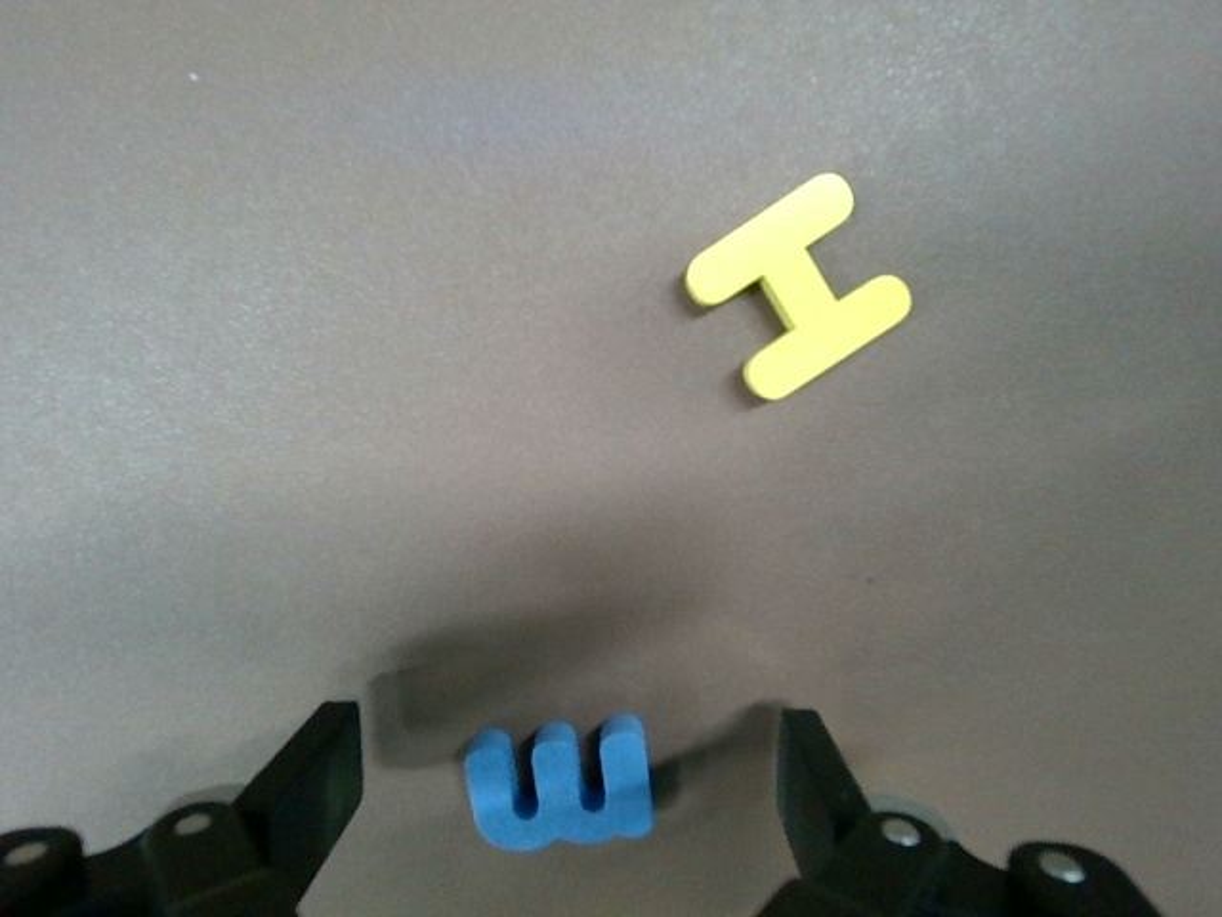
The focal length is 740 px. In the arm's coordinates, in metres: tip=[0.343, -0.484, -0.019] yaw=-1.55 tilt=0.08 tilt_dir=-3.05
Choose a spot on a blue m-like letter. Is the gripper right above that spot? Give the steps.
Blue m-like letter: at (560, 784)
Going straight down, the gripper lands at: (570, 746)
Error right in the picture: about -0.001 m
Error up in the picture: about 0.002 m
Picture right, in the arm's axes = (cos(yaw), sin(yaw)) = (cos(-1.55), sin(-1.55)) = (0.021, -1.000)
Picture up, in the arm's axes = (-sin(yaw), cos(yaw)) = (1.000, 0.021)
Move = error right * picture right + error up * picture up = -0.001 * (0.021, -1.000) + 0.002 * (1.000, 0.021) = (0.002, 0.001) m
New position = tip + move = (0.343, -0.484) + (0.002, 0.001) = (0.345, -0.483) m
Distance to move = sqrt(0.002^2 + 0.001^2) = 0.002 m
Lined up (within 0.02 m)? 0.002 < 0.02, so yes
